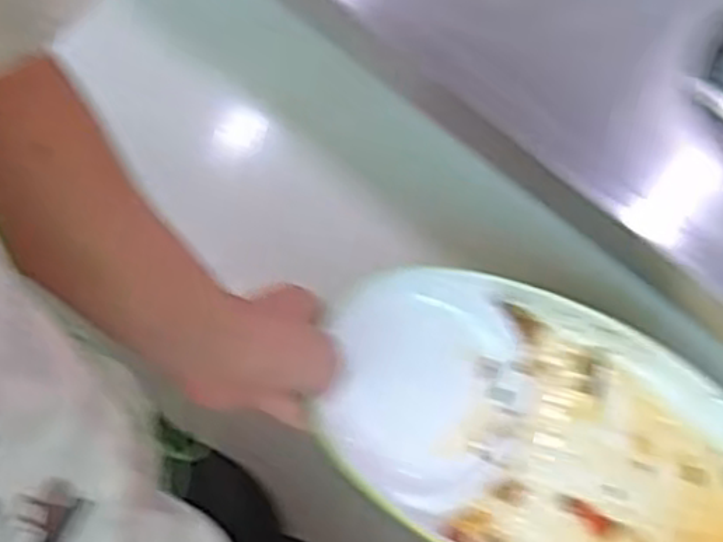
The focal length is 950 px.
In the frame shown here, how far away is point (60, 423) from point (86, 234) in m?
0.121

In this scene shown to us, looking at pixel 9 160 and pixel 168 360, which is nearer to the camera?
pixel 9 160

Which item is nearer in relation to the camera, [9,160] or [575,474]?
[9,160]

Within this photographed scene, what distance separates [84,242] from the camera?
0.471 m

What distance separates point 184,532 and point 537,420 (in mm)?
250

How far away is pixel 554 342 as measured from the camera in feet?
2.161

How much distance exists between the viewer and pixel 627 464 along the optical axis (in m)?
0.649

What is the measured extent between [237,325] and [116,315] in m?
0.062

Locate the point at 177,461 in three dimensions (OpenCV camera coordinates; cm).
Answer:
(-12.2, 12.7, 63.0)

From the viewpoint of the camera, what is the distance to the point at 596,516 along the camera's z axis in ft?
2.089

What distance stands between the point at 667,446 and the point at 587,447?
0.227ft

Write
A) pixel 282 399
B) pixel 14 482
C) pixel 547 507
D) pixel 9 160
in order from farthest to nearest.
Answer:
pixel 547 507, pixel 282 399, pixel 9 160, pixel 14 482

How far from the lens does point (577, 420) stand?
0.651 metres

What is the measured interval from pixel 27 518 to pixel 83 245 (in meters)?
0.145

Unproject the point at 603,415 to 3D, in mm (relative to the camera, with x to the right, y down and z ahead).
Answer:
(171, 102, 657)

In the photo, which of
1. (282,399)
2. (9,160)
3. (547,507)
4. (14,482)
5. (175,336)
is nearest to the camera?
(14,482)

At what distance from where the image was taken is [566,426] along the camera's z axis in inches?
25.55

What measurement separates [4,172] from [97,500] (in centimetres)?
15.5

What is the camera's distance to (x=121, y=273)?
48.3 cm

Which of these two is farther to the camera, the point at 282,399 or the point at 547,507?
the point at 547,507

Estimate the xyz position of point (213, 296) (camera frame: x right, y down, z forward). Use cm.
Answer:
(-7.8, 1.4, 50.7)

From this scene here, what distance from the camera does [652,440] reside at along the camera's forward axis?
2.191 feet

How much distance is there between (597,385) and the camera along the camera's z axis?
66.0 centimetres
